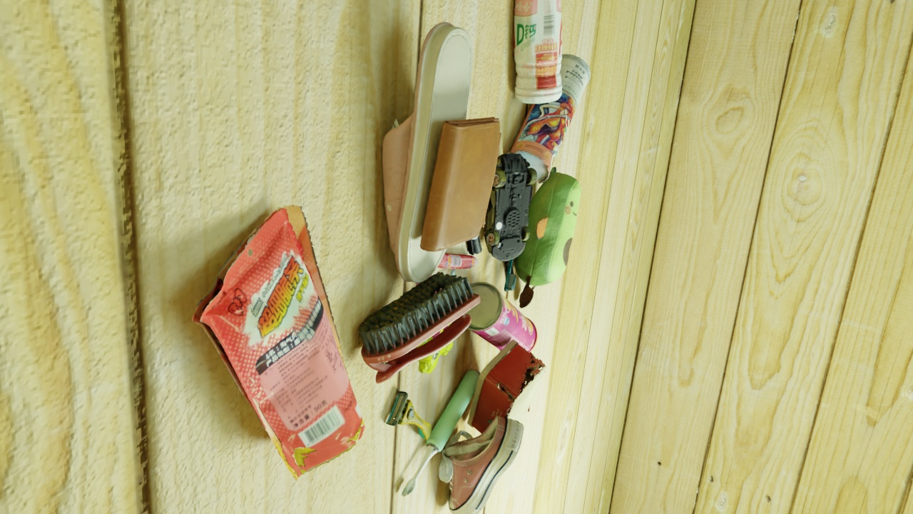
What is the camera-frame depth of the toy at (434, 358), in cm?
82.8
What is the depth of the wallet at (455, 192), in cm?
68.1
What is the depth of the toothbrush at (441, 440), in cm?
91.7
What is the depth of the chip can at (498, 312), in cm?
98.2
